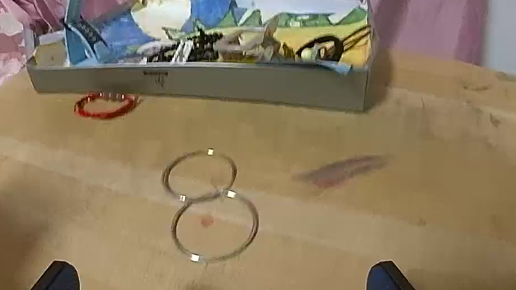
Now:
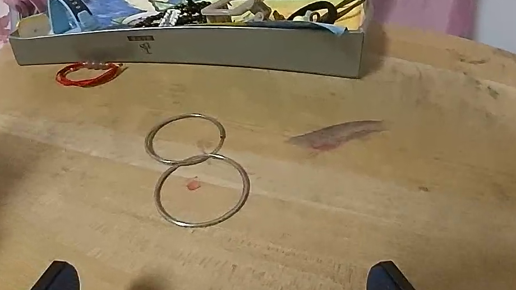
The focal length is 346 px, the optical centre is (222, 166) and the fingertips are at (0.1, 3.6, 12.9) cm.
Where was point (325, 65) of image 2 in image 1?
[331, 100]
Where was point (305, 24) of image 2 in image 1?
[312, 63]
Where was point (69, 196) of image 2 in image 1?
[89, 229]
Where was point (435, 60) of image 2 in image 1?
[439, 89]
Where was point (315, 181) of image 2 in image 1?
[319, 218]
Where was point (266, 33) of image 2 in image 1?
[275, 73]
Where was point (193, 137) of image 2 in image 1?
[206, 174]
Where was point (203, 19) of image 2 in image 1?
[215, 54]
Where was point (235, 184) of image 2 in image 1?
[245, 221]
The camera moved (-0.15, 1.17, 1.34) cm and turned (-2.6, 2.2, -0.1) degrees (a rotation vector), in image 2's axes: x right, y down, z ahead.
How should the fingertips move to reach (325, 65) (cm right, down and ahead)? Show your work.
In image 1: (331, 100)
Lens distortion: too large to triangulate
Depth by eye ≈ 22.5 cm
Right of the camera ≈ 7.1 cm
Down from the camera ≈ -6.9 cm
From the fingertips = (right, down, depth) - fingertips = (7.1, -6.9, 22.5) - (0.1, 3.6, 12.9) = (7.0, -10.5, 9.6) cm
Between the fingers? no
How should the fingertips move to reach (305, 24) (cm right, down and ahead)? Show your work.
In image 1: (312, 63)
Lens distortion: too large to triangulate
Depth by eye ≈ 20.0 cm
Right of the camera ≈ 5.2 cm
Down from the camera ≈ -8.9 cm
From the fingertips = (right, down, depth) - fingertips = (5.2, -8.9, 20.0) - (0.1, 3.6, 12.9) = (5.1, -12.5, 7.1) cm
Between the fingers? no
